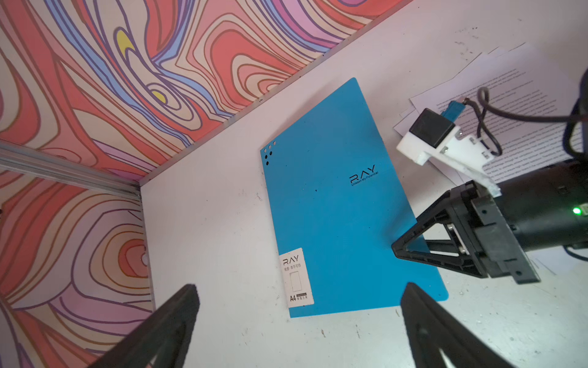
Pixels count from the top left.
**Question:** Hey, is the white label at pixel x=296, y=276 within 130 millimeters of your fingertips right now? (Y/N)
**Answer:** N.

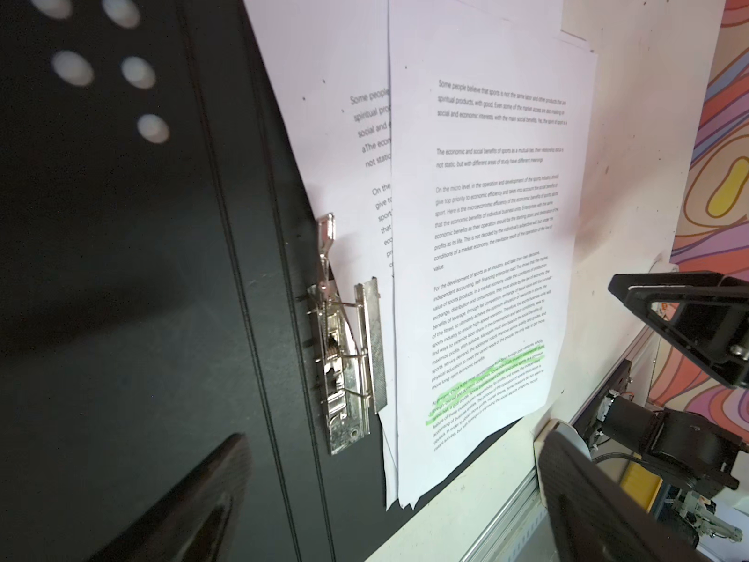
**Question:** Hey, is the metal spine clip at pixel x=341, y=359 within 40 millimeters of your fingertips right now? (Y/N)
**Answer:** N.

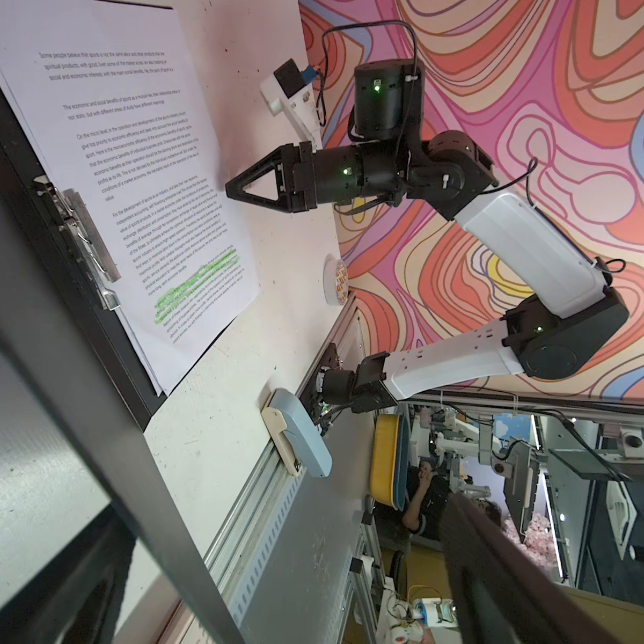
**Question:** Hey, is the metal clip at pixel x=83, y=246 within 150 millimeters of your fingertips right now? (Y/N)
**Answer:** N.

